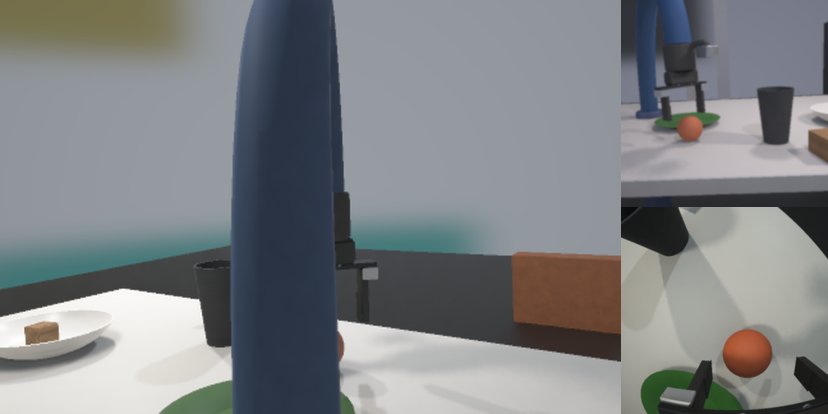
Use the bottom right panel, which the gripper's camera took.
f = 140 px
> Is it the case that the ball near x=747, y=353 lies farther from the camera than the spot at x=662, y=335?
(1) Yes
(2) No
(2)
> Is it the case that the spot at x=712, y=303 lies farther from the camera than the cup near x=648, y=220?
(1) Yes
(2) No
(1)
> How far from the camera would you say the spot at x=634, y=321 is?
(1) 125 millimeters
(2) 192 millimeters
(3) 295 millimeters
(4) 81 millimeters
(2)
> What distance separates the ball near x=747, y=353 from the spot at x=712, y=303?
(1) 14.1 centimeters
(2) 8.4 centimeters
(2)
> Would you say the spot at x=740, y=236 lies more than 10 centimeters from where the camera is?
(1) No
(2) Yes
(2)
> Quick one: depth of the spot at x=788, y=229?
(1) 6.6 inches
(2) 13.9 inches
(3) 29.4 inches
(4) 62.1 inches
(1)
